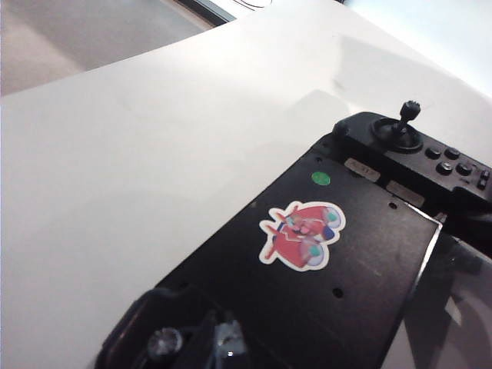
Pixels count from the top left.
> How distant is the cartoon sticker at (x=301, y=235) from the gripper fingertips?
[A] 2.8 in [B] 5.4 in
A
